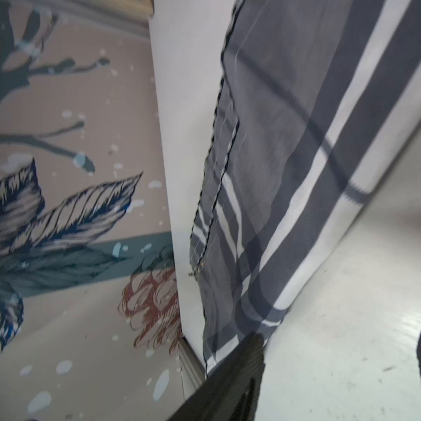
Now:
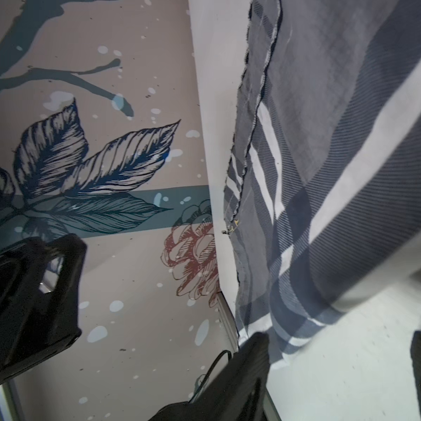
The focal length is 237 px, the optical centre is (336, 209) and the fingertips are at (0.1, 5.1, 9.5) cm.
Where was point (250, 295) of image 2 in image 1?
[216, 326]
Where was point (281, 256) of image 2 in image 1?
[242, 283]
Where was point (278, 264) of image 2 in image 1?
[240, 289]
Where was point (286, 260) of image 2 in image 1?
[246, 284]
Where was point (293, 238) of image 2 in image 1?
[250, 270]
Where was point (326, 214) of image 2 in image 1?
[269, 251]
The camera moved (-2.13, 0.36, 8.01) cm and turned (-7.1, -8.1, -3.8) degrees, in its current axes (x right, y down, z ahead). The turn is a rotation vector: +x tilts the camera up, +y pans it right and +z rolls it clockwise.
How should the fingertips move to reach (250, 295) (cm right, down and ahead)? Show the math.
Same point in image 1: (216, 326)
Lens distortion: small, but non-square pixels can throw off triangulation
Depth ≈ 27.8 cm
Right of the camera ≈ -10.1 cm
Down from the camera ≈ 9.4 cm
From the fingertips = (right, down, depth) - fingertips = (-10.1, 9.4, 27.8) - (0.1, 5.1, 9.5) = (-10.2, 4.3, 18.3) cm
Between the fingers? no
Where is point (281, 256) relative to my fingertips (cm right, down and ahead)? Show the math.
Same point in image 1: (242, 283)
Lens distortion: small, but non-square pixels can throw off triangulation
Depth ≈ 16.4 cm
Right of the camera ≈ -3.7 cm
Down from the camera ≈ 3.0 cm
From the fingertips = (right, down, depth) - fingertips = (-3.7, 3.0, 16.4) - (0.1, 5.1, 9.5) = (-3.8, -2.1, 6.9) cm
Between the fingers? no
